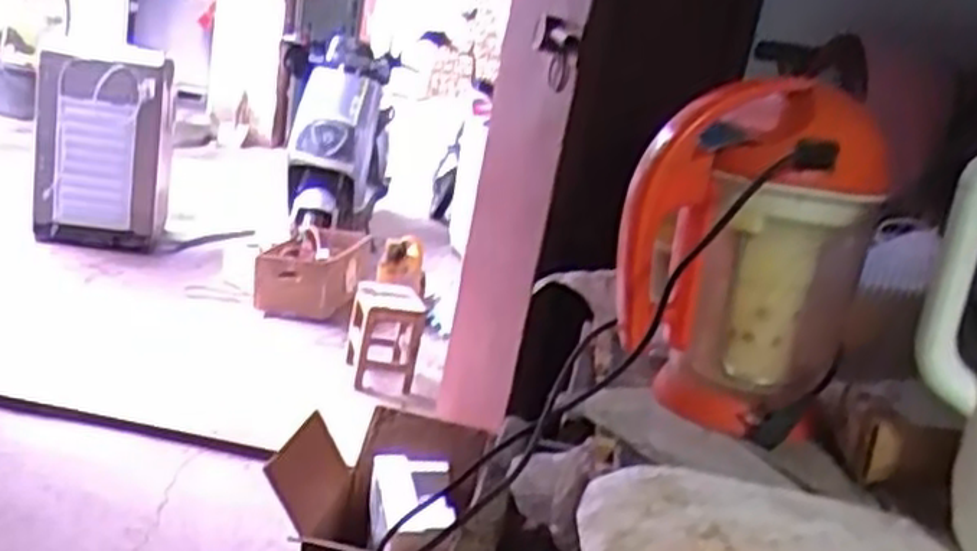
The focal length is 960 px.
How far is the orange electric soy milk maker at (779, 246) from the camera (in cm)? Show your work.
Edge pixels: (742, 80), (742, 437)
True size ≈ 31.2 cm
Size in the image = 437 - 80 = 357 px
Depth = focal length * true size / size in the image = 960 * 31.2 / 357 = 83.9 cm
